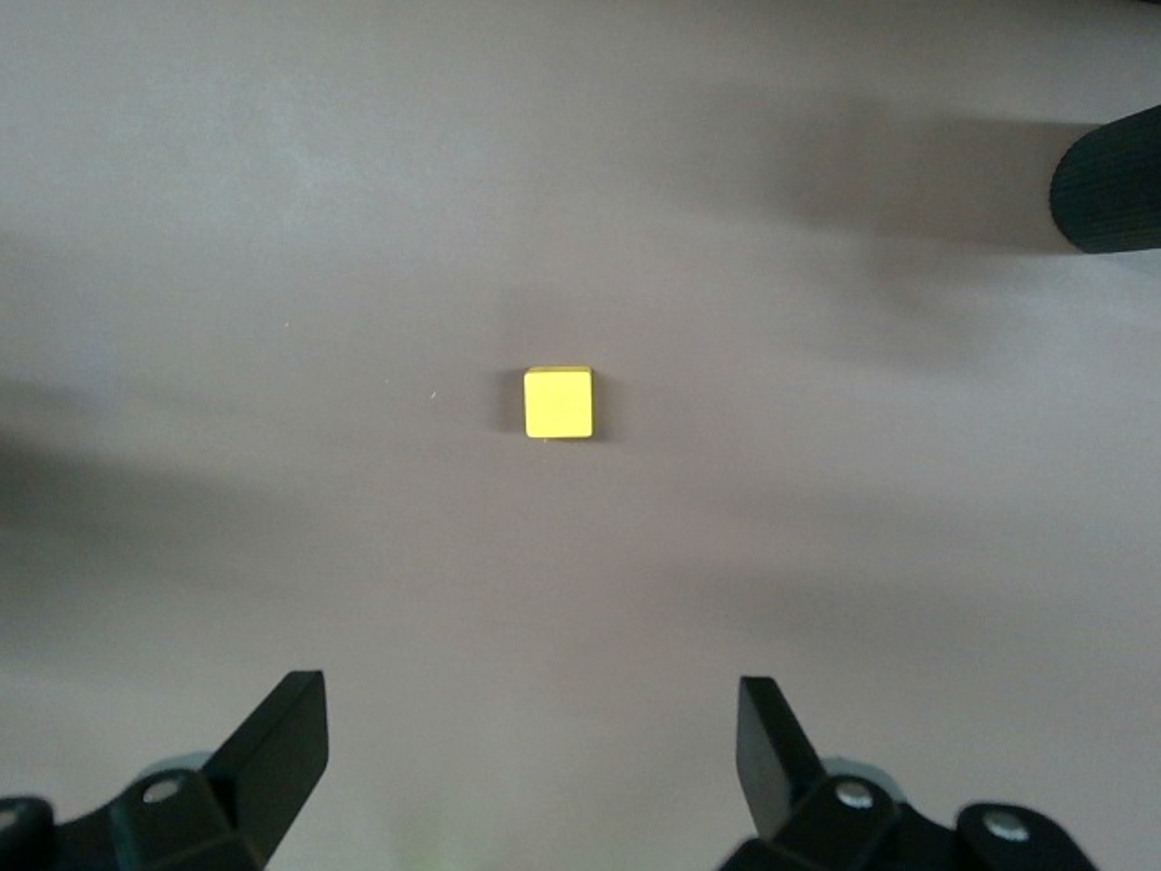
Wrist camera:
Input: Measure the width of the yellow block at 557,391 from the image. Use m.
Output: About 0.050 m.
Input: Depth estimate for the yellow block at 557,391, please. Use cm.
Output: About 52.2 cm.
